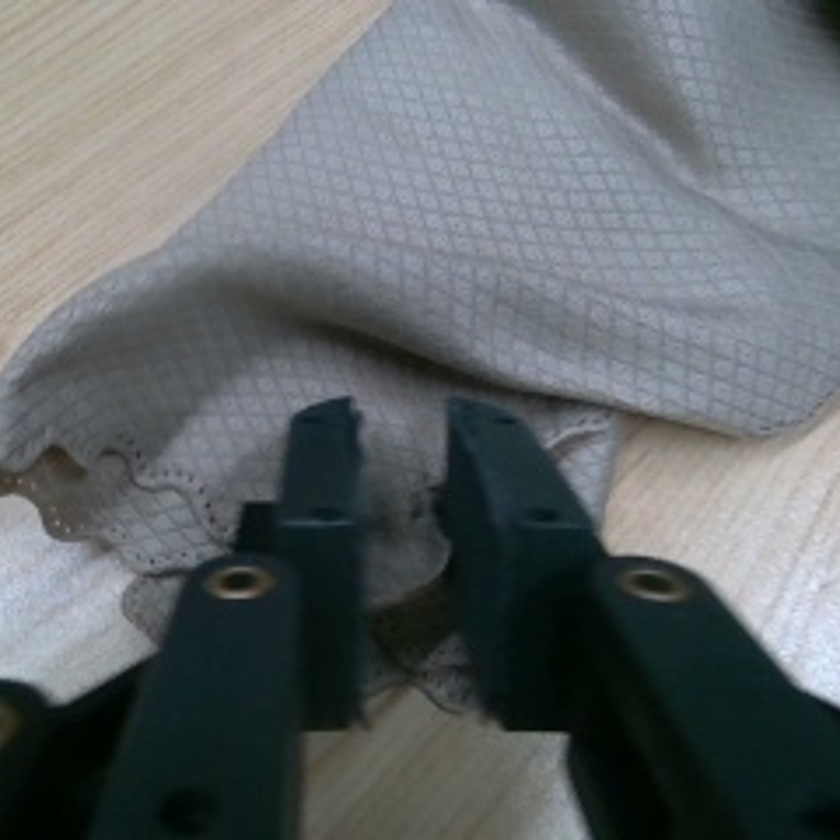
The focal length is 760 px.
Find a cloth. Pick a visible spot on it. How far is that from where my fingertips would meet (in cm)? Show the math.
Where the fingertips would meet: at (390, 471), depth ≈ 11.4 cm
Cloth: at (565, 225), depth ≈ 10.5 cm
Forward = object depth − fingertip depth = 10.5 − 11.4 = -0.9 cm
Right of the fingertips ≈ 2.3 cm
Down from the fingertips ≈ -3.4 cm
Straight-line distance = √(forward² + right² + down²) = √((-0.9)² + 2.3² + (-3.4)²) = 4.2 cm
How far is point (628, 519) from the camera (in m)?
0.111
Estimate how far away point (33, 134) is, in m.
0.143
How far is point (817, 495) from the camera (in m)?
0.113
